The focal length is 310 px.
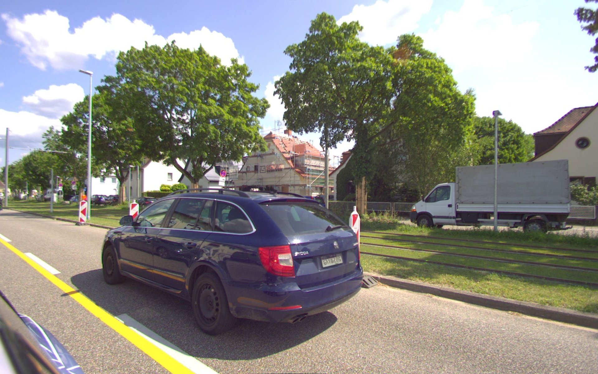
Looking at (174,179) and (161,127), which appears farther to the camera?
(174,179)

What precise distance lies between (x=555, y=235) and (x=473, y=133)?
584 cm

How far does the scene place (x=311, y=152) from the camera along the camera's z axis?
135ft

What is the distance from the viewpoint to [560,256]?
779 centimetres

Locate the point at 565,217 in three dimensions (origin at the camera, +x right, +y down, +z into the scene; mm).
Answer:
(10000, 1127, 11445)

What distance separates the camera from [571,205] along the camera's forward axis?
11.0 m

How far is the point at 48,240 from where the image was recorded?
10248 millimetres

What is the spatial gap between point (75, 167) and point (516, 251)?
54673 mm

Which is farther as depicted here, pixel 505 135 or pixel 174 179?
pixel 174 179

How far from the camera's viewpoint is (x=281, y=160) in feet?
130

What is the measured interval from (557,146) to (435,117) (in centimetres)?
1472

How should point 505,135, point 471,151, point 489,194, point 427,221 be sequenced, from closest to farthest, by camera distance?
point 489,194 < point 427,221 < point 471,151 < point 505,135

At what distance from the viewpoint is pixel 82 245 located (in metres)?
9.09

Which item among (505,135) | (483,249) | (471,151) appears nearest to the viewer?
(483,249)

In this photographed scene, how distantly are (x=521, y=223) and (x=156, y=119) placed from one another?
2470 cm

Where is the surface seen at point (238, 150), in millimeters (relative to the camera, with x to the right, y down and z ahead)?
(-5965, -3686, 33012)

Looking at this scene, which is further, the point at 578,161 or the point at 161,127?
the point at 161,127

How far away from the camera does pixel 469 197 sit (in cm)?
1316

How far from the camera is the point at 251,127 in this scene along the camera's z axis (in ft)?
97.4

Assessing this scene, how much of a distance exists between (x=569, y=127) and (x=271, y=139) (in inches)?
1124

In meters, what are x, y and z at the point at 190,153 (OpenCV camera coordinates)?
(-8.23, -2.50, 24.65)

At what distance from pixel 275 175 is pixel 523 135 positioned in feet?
102

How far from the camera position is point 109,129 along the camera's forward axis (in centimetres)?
3553
